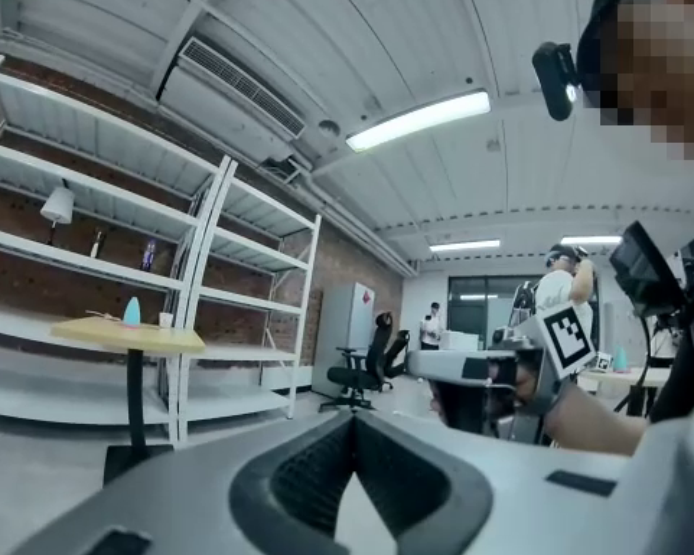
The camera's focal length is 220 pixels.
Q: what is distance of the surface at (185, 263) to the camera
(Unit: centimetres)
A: 157.8
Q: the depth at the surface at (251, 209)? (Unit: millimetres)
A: 1852
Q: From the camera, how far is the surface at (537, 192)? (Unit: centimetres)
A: 219.7
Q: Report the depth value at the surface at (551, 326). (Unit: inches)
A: 5.9
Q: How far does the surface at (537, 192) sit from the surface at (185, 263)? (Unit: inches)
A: 154.6
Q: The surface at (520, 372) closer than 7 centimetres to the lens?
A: No.
